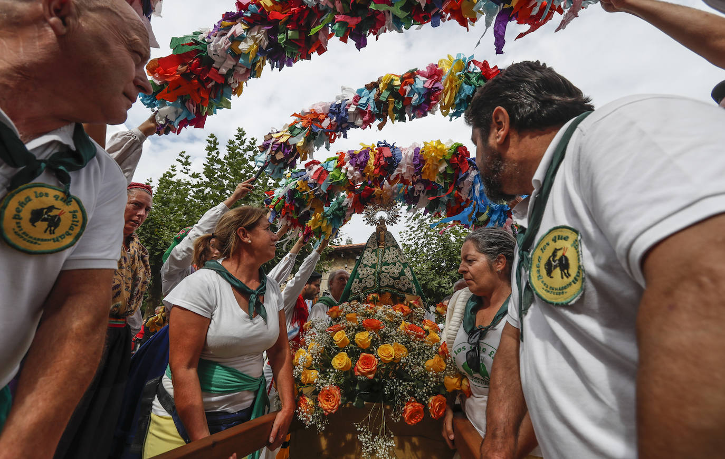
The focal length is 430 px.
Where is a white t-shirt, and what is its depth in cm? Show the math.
Pixel: (228, 333)
Opposite edges: (220, 276), (234, 411)
Apparent span = √((234 - 220)² + (411 - 276)²) = 136 px
Actual span ≈ 47.1 cm
Depth = focal length · actual span / apparent span = 430 · 47.1 / 136 = 148.9 cm
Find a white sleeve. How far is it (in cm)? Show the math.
Pixel: (103, 224)
Opposite edges: (90, 267), (117, 166)
Apparent span = √((117 - 90)² + (267 - 166)²) = 105 px
Actual span ≈ 20.1 cm
Depth = focal length · actual span / apparent span = 430 · 20.1 / 105 = 82.3 cm
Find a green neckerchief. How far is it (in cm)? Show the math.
Pixel: (536, 222)
Opposite edges: (523, 339), (579, 115)
Apparent span = √((579 - 523)² + (339 - 115)²) = 231 px
Actual span ≈ 45.0 cm
Depth = focal length · actual span / apparent span = 430 · 45.0 / 231 = 83.8 cm
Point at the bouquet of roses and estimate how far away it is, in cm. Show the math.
Pixel: (373, 367)
Opposite edges: (295, 371), (451, 364)
Apparent span = √((451 - 295)² + (371 - 364)²) = 156 px
Actual span ≈ 65.4 cm
Depth = focal length · actual span / apparent span = 430 · 65.4 / 156 = 180.3 cm
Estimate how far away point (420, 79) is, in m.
2.390
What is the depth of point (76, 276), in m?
0.773
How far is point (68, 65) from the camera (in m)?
0.770
